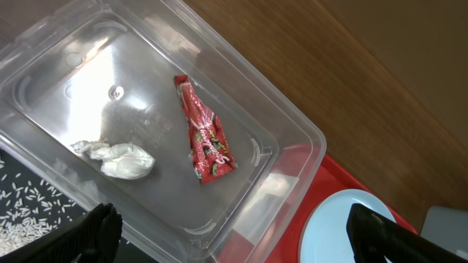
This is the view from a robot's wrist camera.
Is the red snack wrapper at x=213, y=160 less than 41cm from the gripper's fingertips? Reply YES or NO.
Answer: YES
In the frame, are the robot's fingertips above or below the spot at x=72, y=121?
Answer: The robot's fingertips appear below the spot at x=72, y=121 in the frame.
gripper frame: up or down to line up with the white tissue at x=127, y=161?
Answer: Shift down.
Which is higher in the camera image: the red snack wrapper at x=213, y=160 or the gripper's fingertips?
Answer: In the camera image, the red snack wrapper at x=213, y=160 appears higher than the gripper's fingertips.
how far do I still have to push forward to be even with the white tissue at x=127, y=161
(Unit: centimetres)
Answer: I'd say 13.7cm.
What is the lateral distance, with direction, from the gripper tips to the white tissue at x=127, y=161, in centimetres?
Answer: Looks like 11.1cm to the left.
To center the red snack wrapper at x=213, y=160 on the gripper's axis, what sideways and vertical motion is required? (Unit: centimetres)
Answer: Shift 2.6cm to the left and 9.0cm down.
